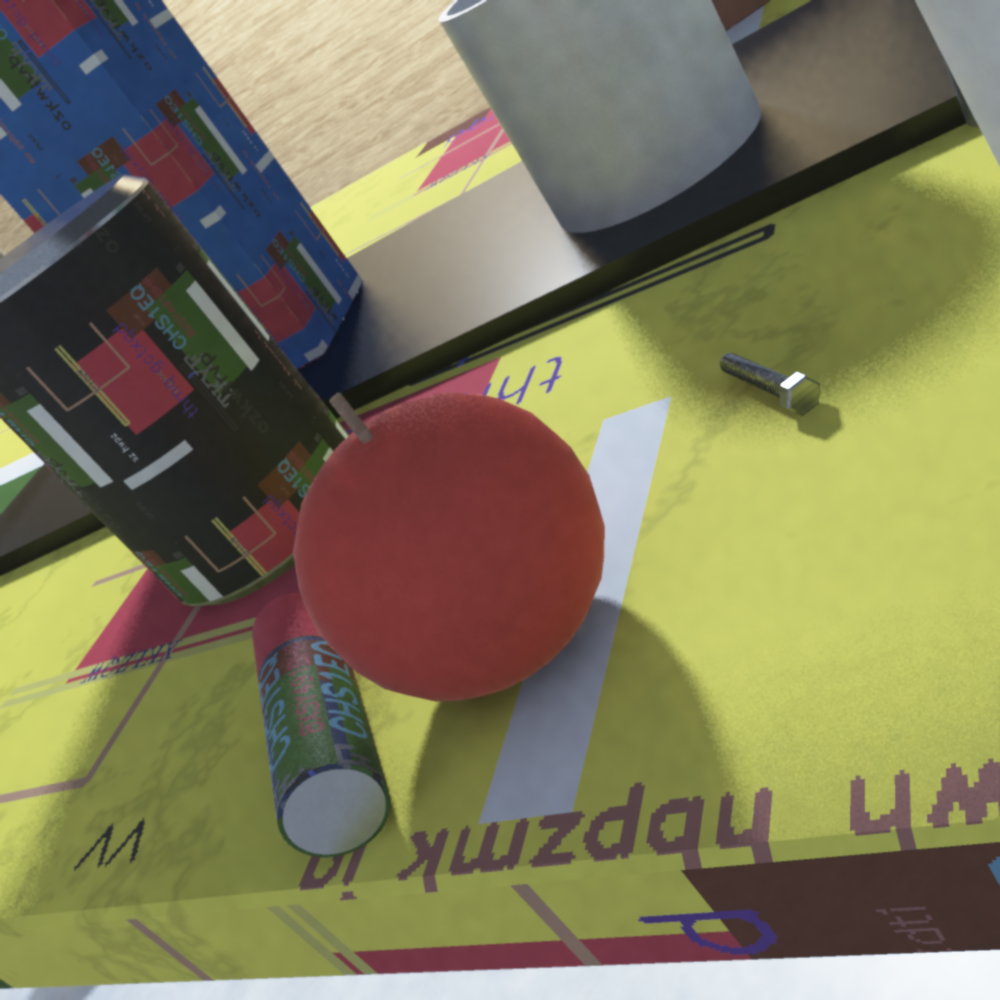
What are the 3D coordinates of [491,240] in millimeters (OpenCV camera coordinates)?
(-3, -103, 420)

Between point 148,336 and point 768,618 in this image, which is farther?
point 148,336

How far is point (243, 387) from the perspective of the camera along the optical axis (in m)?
0.294

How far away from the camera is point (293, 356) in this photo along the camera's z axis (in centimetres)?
42.8

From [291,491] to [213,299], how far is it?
5.7 cm

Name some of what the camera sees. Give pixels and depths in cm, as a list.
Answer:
- can (158, 394): 28.0 cm
- bolt (787, 389): 22.4 cm

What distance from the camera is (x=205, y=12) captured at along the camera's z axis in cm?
248.9

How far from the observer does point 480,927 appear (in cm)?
18.9

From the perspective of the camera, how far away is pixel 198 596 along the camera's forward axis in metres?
0.314

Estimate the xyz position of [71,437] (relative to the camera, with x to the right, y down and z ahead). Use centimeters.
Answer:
(-11.4, -1.7, 28.2)

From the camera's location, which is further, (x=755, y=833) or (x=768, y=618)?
(x=768, y=618)

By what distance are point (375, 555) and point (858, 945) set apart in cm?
9.8

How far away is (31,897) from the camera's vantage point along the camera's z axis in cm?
25.3

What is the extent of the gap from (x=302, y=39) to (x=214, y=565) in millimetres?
2497

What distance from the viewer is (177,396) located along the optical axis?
0.927ft

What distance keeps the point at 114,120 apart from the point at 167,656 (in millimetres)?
197

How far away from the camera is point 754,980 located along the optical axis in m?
1.108

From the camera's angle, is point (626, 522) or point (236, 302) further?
point (236, 302)
